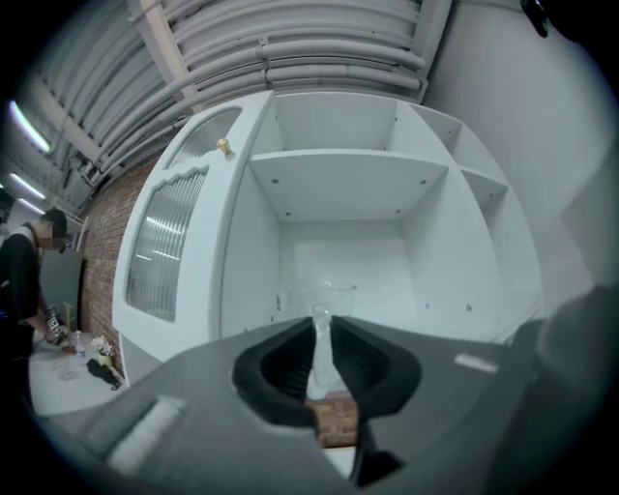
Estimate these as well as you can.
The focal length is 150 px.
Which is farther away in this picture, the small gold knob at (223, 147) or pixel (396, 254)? pixel (396, 254)
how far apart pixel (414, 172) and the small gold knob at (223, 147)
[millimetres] 358
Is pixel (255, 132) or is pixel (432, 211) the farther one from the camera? pixel (432, 211)
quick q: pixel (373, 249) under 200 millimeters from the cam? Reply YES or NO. NO
